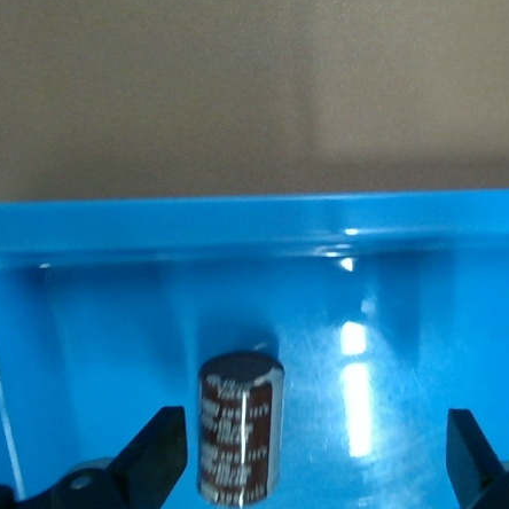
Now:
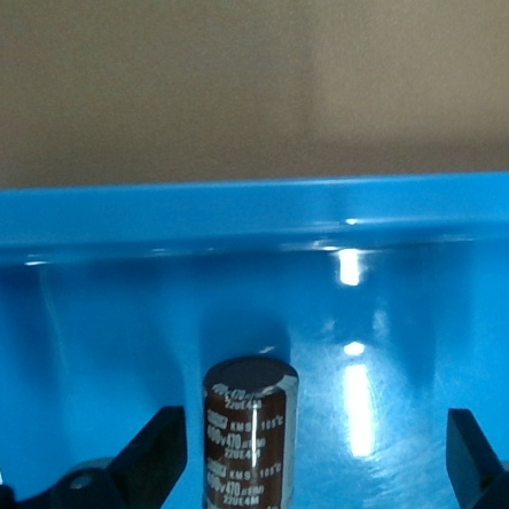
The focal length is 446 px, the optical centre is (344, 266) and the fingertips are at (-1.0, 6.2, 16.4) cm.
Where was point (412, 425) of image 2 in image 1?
[389, 417]
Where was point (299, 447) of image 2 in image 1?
[285, 435]
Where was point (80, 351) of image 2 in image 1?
[88, 345]
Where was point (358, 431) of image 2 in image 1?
[340, 421]
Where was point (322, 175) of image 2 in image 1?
[309, 191]
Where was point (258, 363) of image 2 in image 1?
[249, 358]
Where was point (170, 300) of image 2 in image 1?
[171, 300]
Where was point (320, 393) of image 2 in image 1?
[305, 386]
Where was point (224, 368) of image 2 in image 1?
[218, 361]
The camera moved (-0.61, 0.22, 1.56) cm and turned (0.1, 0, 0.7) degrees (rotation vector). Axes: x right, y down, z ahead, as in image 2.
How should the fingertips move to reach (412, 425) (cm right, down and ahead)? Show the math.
In image 1: (389, 417)
Lens distortion: small
With the camera's turn undone = (389, 417) rotated by (-0.1, 0, -0.7) degrees = (391, 417)
Shift in x = 391 − 412 = -21 px
Pixels from centre = 391 − 344 = 47 px
Depth = (focal length × move right − pixels from centre × move ahead) ÷ shift = (446 × (-0.61) − 47 × 1.56) ÷ (-21) = (-272.06 − 73.32) ÷ (-21) = -345.38 ÷ (-21) = 16.4 cm
Right of the camera = (x − centre x) × depth ÷ focal length = (412 − 344) × 16.4 ÷ 446 = 2.5 cm
Down from the camera = (y − centre y) × depth ÷ focal length = (425 − 266) × 16.4 ÷ 446 = 5.8 cm
From the fingertips = (right, down, depth) − fingertips = (2.5, 5.8, 16.4) − (-1.0, 6.2, 16.4) = (3.5, -0.4, 0.0) cm
Between the fingers? maybe
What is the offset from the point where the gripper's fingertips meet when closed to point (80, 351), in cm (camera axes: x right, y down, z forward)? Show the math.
In image 1: (88, 345)
Lens distortion: small
With the camera's turn undone = (88, 345) rotated by (-0.1, 0, -0.7) degrees = (89, 349)
Shift in x = 89 − 80 = 9 px, too small to triangulate
Depth ≈ 14.7 cm
Right of the camera = (x − centre x) × depth ÷ focal length = (80 − 344) × 14.7 ÷ 446 = -8.7 cm
Down from the camera = (y − centre y) × depth ÷ focal length = (351 − 266) × 14.7 ÷ 446 = 2.8 cm
From the fingertips = (right, down, depth) − fingertips = (-8.7, 2.8, 14.7) − (-1.0, 6.2, 16.4) = (-7.7, -3.4, -1.7) cm
Between the fingers? no
